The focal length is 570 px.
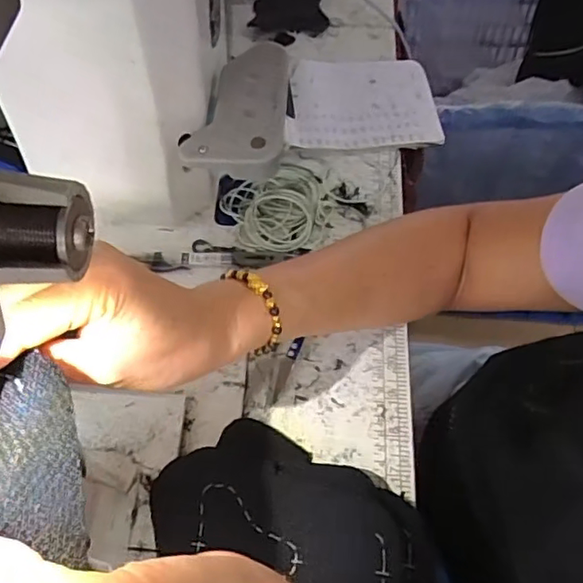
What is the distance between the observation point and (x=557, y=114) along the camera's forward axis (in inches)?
27.28

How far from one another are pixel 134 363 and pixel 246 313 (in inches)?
2.67

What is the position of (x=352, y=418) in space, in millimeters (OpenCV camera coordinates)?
(42, 88, 392)

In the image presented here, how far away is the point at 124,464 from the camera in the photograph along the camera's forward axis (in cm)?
36.3

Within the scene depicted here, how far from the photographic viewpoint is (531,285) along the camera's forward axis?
35.6cm

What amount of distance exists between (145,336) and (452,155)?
1.982 feet

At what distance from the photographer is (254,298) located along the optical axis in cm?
29.5

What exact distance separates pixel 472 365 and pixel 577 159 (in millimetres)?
328

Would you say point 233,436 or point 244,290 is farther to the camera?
point 233,436

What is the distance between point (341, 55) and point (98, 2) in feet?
0.98

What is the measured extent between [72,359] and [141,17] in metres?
0.20

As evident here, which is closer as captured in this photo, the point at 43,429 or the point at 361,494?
the point at 43,429

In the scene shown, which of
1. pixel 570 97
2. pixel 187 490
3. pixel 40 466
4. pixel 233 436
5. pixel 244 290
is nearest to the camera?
pixel 40 466

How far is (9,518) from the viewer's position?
0.19 metres

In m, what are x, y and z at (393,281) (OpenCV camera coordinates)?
(0.062, -0.006, 0.351)

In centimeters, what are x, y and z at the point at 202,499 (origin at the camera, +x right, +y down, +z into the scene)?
(-5.4, 12.6, 33.9)

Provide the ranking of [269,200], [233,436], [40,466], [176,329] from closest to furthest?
[40,466], [176,329], [233,436], [269,200]

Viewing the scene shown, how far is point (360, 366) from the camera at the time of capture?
40.9 centimetres

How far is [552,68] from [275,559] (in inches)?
33.31

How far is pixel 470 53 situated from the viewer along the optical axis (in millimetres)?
1015

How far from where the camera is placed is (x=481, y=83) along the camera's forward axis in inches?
37.84

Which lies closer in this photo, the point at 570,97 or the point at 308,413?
the point at 308,413

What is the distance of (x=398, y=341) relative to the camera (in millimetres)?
412
